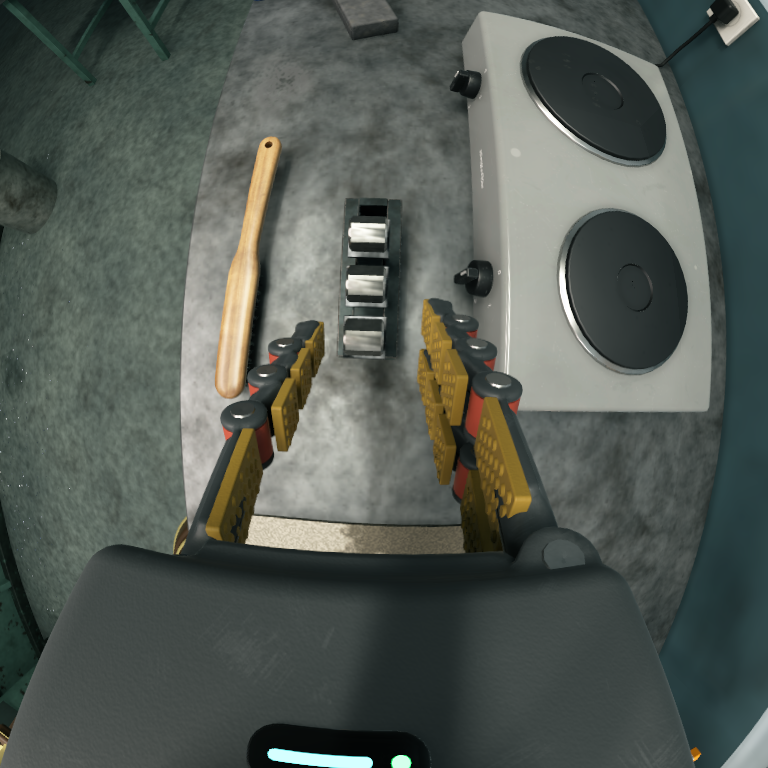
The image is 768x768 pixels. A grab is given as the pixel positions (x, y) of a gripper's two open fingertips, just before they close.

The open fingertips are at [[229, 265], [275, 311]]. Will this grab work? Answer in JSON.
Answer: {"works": true}

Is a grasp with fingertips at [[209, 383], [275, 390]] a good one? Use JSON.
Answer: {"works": false, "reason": "off_balance"}

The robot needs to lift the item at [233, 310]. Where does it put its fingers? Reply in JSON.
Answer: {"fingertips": [[218, 272], [287, 258]]}

